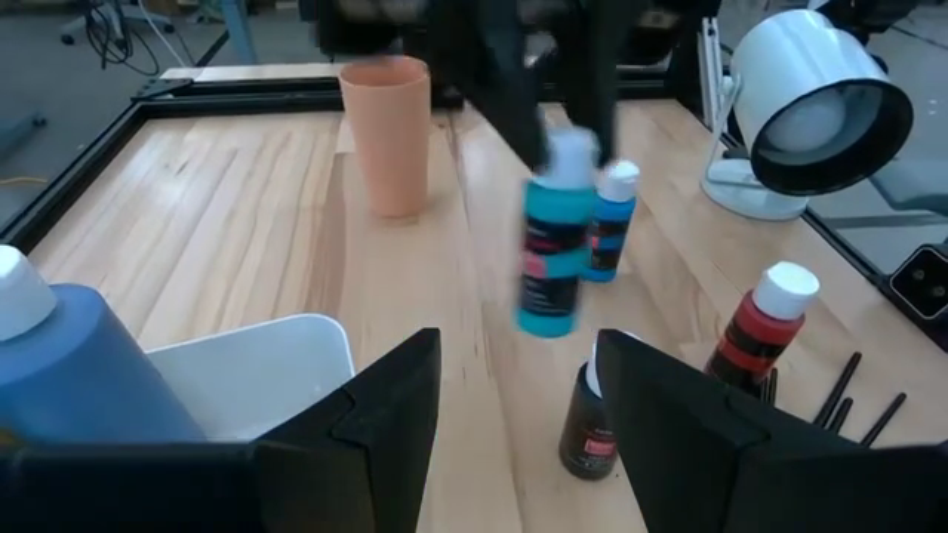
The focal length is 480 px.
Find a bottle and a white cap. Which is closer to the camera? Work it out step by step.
Bottle: pixel (560, 191), depth ≈ 18.9 cm
White cap: pixel (788, 287), depth ≈ 25.2 cm
Comparison: 18.9 < 25.2
Closer to the camera: bottle
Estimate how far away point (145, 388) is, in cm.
20.5
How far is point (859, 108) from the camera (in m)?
0.39
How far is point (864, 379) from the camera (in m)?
0.33
